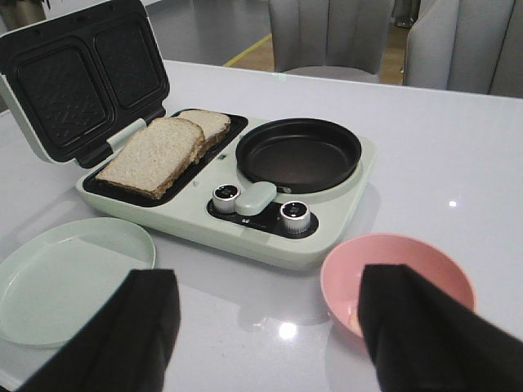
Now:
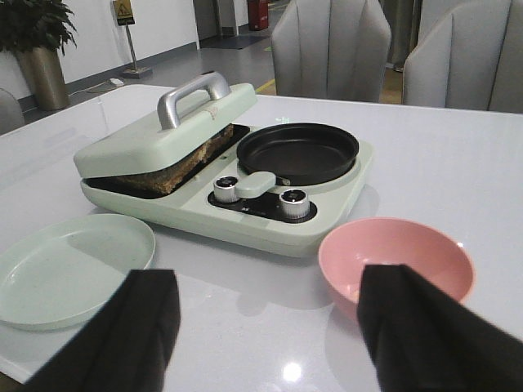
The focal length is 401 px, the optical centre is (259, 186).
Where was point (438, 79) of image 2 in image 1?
[442, 50]
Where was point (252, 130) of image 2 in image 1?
[250, 123]
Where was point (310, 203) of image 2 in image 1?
[312, 215]
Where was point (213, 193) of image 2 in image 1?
[212, 202]
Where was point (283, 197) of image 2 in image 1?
[285, 211]
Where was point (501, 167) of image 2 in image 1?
[503, 163]
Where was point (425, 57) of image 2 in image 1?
[430, 26]
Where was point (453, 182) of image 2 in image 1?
[455, 180]
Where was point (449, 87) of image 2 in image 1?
[454, 58]
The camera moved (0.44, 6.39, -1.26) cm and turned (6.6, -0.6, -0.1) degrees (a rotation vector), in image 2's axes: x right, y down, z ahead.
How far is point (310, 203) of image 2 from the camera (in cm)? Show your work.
Same point in image 1: (312, 215)
Lens distortion: small
Without the rotation = (312, 215) rotated by (-6.6, 0.6, 0.1) degrees = (317, 262)
Parallax in y = 262 - 203 = 59 px
Pixels from centre = 262 - 186 = 76 px
Depth = (focal length * move down - pixels from centre * move ahead) / parallax = (401 * 6.39 - 76 * (-1.26)) / 59 = (2562.39 - (-95.76)) / 59 = 2658.15 / 59 = 45.1 cm
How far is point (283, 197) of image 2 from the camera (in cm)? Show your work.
Same point in image 1: (285, 211)
Lens distortion: small
Without the rotation = (285, 211) rotated by (-6.6, 0.6, 0.1) degrees = (290, 258)
Parallax in y = 258 - 197 = 61 px
Pixels from centre = 258 - 186 = 72 px
Depth = (focal length * move down - pixels from centre * move ahead) / parallax = (401 * 6.39 - 72 * (-1.26)) / 61 = (2562.39 - (-90.72)) / 61 = 2653.11 / 61 = 43.5 cm
